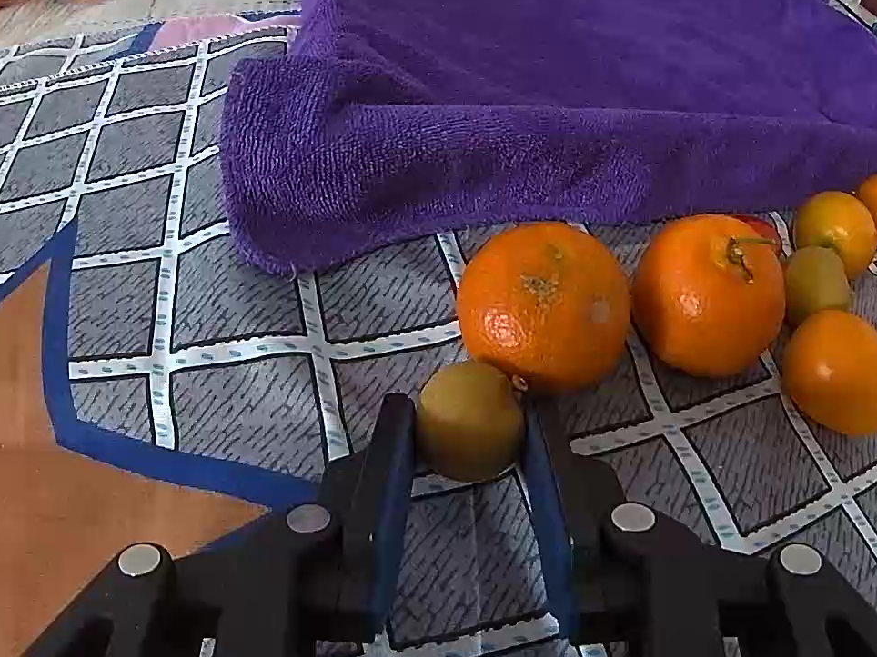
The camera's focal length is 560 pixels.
- the brownish-yellow fruit at x=468, y=416 grip opening: 2.1cm
- camera proximity the brownish-yellow fruit at x=468, y=416 vs the purple towel: The brownish-yellow fruit
- real distance the purple towel at x=468, y=72 to the brownish-yellow fruit at x=468, y=416: 14.6cm
